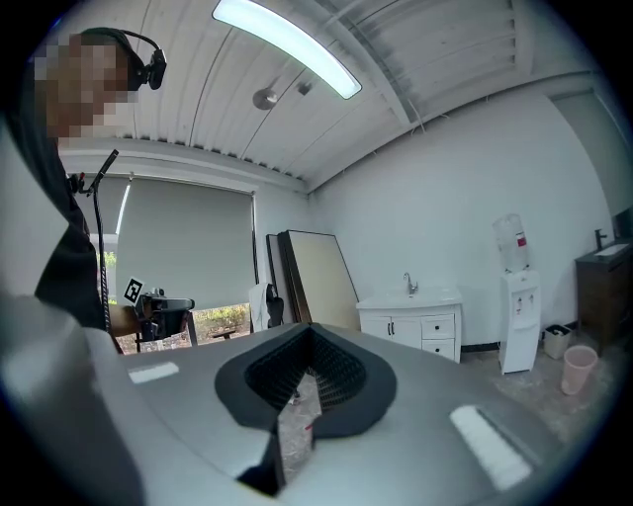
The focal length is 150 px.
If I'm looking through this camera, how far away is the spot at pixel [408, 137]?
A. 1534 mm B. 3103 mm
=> A
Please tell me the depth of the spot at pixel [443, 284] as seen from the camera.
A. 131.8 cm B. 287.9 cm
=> A
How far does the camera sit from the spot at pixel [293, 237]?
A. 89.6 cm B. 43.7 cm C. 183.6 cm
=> C
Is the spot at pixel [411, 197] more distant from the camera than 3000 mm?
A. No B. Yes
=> A
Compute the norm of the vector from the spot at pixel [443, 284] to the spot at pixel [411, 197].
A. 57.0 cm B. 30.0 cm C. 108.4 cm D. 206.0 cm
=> C
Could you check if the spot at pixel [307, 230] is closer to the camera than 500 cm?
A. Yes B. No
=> A
